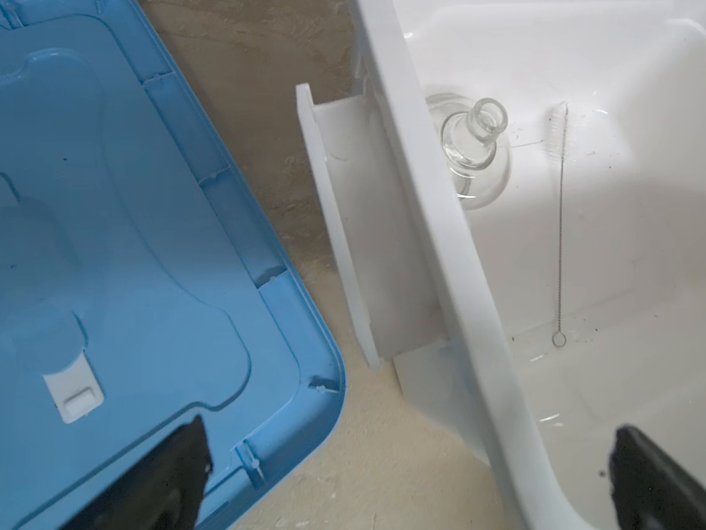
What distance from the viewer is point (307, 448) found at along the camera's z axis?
255mm

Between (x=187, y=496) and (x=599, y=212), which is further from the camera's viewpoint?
(x=599, y=212)

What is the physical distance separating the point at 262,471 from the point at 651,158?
1.259ft

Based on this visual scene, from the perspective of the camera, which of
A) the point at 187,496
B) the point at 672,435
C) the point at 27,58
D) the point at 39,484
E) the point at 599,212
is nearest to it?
the point at 187,496

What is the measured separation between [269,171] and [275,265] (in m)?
0.064

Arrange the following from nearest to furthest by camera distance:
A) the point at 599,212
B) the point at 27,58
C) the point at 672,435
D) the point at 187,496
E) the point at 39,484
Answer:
the point at 187,496 → the point at 672,435 → the point at 39,484 → the point at 27,58 → the point at 599,212

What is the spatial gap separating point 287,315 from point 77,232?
0.416 feet

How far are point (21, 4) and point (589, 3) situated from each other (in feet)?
1.193

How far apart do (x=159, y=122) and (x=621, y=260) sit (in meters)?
0.366

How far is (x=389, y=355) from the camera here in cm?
13.3

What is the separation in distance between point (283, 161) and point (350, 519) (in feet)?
0.706

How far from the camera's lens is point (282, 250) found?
27.4 centimetres

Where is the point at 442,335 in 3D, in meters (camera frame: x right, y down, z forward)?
(0.030, 0.021, 0.136)

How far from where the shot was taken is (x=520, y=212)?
32.0cm

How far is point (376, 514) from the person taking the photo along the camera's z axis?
0.265m

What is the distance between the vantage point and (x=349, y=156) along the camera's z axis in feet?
0.486

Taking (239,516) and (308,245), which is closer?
(239,516)

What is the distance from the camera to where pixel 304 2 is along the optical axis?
0.334m

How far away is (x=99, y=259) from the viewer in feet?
0.859

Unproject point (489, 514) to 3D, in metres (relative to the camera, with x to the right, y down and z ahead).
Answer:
(0.089, 0.146, 0.275)

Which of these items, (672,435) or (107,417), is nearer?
(672,435)

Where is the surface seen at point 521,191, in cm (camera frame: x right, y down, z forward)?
(13.9, -5.7, 32.5)

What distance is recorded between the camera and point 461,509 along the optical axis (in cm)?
27.3
